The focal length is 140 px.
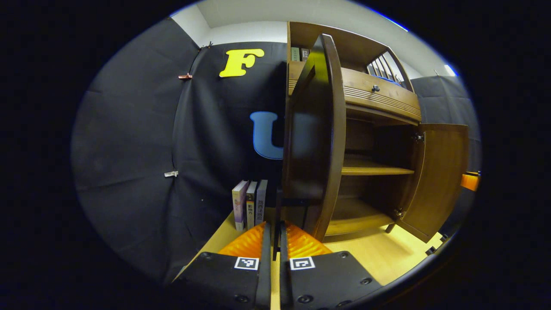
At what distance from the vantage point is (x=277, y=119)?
74.9 centimetres

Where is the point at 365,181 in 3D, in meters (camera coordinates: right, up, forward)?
(0.590, -0.174, 0.738)

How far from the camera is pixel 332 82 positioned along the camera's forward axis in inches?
3.49

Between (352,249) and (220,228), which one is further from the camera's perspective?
(220,228)

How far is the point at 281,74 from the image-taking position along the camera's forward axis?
0.741 meters

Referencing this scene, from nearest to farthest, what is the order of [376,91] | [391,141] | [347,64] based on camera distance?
[376,91]
[391,141]
[347,64]

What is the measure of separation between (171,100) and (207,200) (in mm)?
806

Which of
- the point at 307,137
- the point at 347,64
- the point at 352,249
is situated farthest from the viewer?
the point at 347,64

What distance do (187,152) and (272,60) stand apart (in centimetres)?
90.9

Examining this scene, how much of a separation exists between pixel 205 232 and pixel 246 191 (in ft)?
2.648

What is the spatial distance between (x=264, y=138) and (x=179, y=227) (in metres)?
0.988

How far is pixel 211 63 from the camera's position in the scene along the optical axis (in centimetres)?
68.1

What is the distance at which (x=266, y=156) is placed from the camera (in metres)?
0.792

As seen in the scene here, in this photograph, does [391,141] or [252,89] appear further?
[252,89]

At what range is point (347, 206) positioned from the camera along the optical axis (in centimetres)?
66.1

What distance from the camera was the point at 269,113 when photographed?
747 mm

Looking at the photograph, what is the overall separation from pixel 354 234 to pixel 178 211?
111.1 cm

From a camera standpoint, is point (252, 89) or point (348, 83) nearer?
point (348, 83)

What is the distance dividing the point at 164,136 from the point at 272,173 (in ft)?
2.342

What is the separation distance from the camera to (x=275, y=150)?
0.779 m

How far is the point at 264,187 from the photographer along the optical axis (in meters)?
0.601

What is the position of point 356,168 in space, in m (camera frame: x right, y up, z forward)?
(0.292, -0.044, 0.429)

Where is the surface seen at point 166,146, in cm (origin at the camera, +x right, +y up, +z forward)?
(-64.2, 7.8, 63.3)
